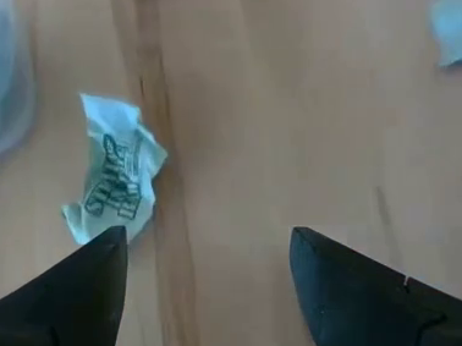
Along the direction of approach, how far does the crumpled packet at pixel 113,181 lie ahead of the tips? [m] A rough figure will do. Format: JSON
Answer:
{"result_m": 0.03}
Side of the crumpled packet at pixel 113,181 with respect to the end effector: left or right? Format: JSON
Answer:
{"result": "left"}
